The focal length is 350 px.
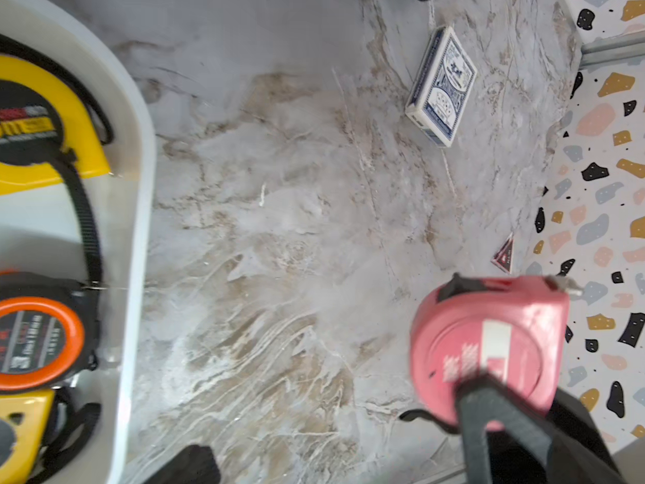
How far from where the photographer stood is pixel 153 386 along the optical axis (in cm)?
26.7

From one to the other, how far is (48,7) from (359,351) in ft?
1.057

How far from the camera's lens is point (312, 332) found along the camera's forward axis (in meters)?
0.333

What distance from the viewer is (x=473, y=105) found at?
1.341 feet

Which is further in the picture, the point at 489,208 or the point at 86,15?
the point at 489,208

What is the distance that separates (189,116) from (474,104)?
32.5cm

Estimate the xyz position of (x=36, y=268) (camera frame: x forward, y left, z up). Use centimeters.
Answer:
(22.3, 15.5, -1.5)

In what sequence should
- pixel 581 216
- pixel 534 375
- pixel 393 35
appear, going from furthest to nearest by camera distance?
pixel 581 216 → pixel 393 35 → pixel 534 375

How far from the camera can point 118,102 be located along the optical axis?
0.626ft

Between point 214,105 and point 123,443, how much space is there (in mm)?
200

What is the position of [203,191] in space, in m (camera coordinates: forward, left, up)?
(0.264, 0.080, 0.032)

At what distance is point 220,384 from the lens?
292mm

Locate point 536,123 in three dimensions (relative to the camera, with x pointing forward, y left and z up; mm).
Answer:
(500, -334, 173)

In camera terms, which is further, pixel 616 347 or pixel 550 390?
pixel 616 347

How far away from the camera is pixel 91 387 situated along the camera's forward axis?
23.6 cm

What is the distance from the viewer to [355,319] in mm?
359

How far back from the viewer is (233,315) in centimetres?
29.0

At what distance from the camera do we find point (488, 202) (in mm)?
463

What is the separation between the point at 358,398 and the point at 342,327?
91 millimetres

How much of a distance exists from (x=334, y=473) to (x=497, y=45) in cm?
52.0

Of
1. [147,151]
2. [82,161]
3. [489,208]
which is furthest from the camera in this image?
[489,208]

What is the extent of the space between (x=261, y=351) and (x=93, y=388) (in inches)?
4.44

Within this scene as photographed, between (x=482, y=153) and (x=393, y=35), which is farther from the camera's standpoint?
(x=482, y=153)
